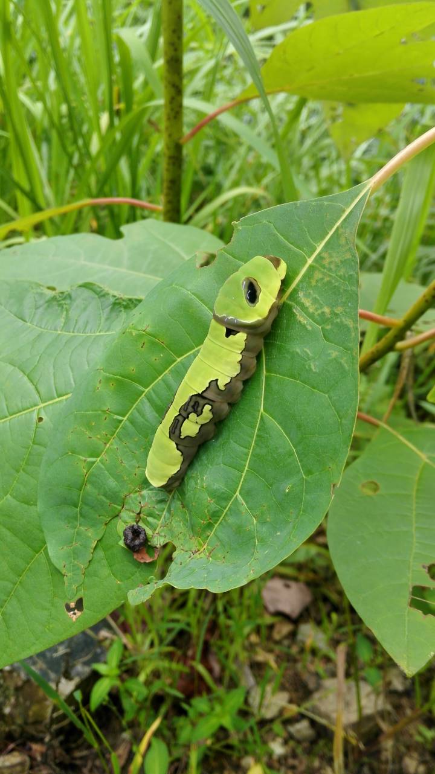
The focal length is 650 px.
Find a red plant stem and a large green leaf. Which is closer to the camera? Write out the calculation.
Red plant stem: pixel (214, 116), depth: about 18.6 cm
Large green leaf: pixel (256, 435), depth: about 11.3 cm
Depths: 11.3 < 18.6
Closer to the camera: large green leaf
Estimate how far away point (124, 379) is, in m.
0.119
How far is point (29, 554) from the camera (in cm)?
12.2
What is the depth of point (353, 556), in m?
0.128
